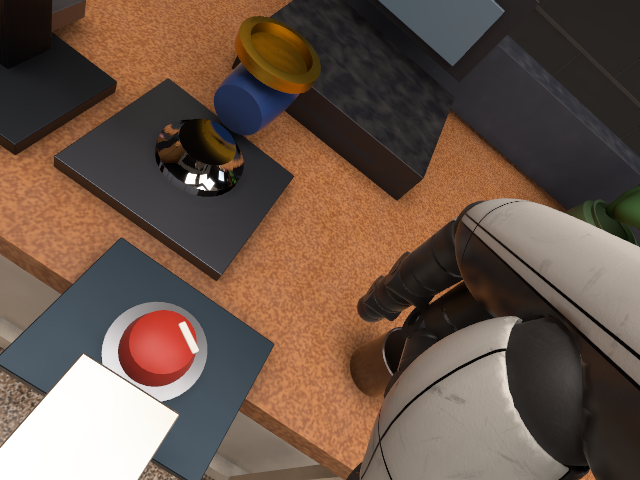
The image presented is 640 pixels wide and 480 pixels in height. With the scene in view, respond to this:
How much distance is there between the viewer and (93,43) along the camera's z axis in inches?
29.05

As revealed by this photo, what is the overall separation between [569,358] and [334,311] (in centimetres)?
64.9

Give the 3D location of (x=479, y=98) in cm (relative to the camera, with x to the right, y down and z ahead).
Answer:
(45.1, -40.0, 120.9)

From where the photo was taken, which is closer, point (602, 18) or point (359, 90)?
point (359, 90)

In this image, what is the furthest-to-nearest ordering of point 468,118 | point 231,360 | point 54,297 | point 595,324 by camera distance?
point 468,118 → point 54,297 → point 231,360 → point 595,324

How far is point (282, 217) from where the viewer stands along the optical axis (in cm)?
76.8

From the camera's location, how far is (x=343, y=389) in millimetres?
668

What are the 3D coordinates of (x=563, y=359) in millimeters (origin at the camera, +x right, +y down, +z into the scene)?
(50, 25, 88)

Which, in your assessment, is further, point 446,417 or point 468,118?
point 468,118

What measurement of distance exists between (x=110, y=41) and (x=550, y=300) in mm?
865

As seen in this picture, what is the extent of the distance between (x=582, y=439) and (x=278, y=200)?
2.357ft

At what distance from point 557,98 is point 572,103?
7.8 cm

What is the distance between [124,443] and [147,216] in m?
0.34

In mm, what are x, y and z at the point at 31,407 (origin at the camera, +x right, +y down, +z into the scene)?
(-833, 483, 1235)

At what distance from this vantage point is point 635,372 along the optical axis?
7.5 cm

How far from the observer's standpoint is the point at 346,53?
0.96m

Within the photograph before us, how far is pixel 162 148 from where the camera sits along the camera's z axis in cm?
65.1

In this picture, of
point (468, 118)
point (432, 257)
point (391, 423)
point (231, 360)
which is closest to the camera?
point (391, 423)

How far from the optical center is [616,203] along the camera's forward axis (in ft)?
3.53

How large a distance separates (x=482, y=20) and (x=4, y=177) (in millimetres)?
917

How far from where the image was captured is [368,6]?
45.57 inches

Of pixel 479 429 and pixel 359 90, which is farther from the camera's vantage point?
pixel 359 90

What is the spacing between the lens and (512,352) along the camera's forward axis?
0.10 metres
